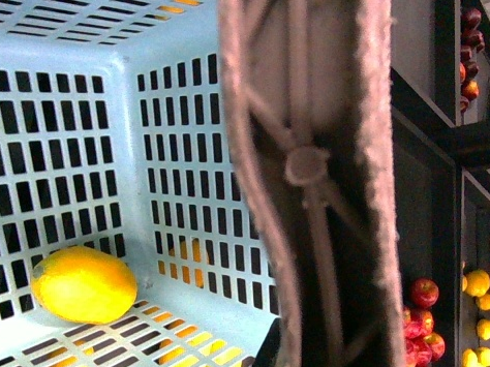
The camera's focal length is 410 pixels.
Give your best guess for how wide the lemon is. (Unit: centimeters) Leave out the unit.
7.2

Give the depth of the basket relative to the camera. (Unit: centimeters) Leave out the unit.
28.4

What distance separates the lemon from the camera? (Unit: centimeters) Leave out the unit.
28.6

